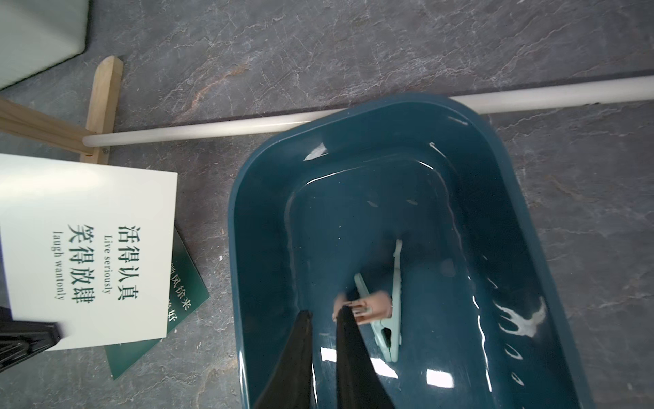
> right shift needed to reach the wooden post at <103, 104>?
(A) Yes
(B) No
B
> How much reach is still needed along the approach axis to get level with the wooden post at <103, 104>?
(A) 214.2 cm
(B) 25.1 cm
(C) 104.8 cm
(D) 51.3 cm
B
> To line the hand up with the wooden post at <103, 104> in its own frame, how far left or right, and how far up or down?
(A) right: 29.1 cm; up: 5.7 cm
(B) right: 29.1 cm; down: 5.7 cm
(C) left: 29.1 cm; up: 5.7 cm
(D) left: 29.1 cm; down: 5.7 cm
C
